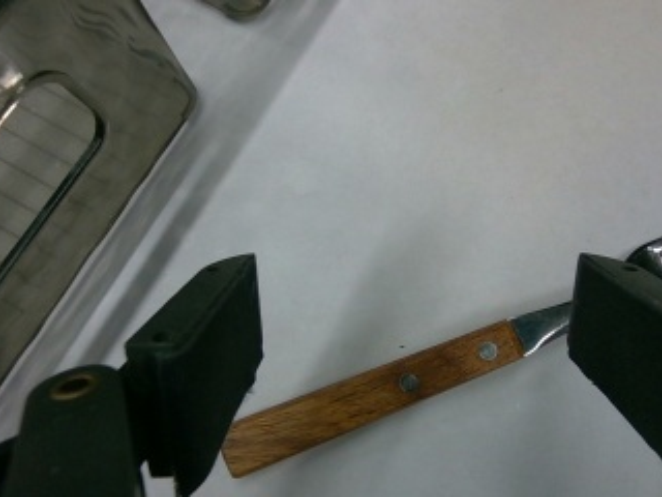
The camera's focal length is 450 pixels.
Longest visible extent of the wooden handle at x=280, y=431 (inches)?
=> 3.8 inches
For my lab report, what is the width of the wooden handle at x=280, y=431 (inches)?
=> 0.5 inches
Depth to the wooden handle at x=280, y=431, please. Measure in inches.
=> 5.4 inches
